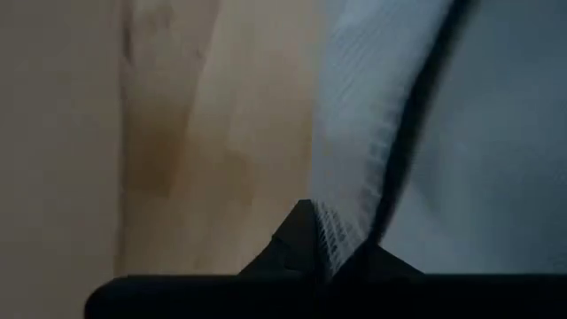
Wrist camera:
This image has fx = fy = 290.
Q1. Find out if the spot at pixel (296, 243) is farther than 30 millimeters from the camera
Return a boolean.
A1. True

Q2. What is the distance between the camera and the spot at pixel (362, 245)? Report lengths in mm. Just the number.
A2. 69

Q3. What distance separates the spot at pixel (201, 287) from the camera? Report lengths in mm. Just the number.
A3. 35

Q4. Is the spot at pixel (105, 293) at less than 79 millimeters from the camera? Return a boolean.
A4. True

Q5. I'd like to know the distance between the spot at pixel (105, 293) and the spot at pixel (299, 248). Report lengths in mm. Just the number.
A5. 41

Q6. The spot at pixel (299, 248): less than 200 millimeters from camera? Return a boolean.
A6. True

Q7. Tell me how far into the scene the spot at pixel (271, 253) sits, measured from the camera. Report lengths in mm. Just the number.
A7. 65

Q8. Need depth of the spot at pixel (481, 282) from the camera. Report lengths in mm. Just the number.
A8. 35

